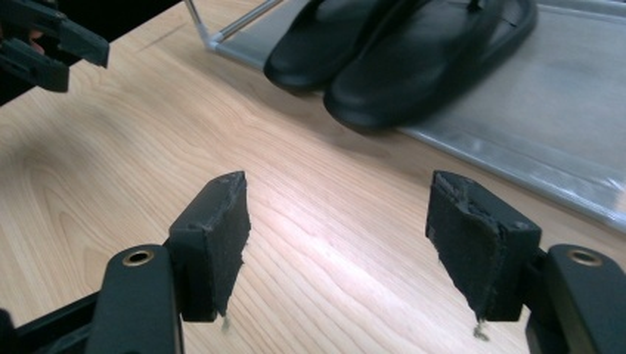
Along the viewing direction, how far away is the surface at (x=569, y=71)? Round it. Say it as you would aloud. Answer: Twenty-nine centimetres.
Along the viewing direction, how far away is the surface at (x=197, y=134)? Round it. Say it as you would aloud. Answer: Thirty-three centimetres.
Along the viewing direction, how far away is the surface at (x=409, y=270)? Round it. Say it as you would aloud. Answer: Twenty-one centimetres.
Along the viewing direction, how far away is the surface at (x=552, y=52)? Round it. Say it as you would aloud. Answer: Thirty-one centimetres.
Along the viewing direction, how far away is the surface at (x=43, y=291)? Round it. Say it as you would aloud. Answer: Twenty-five centimetres.
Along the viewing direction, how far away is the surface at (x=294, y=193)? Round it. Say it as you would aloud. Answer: Twenty-six centimetres.
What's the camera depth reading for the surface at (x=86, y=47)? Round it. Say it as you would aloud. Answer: Twenty-seven centimetres.
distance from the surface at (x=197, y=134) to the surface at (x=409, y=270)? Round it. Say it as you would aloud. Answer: Twenty-four centimetres.
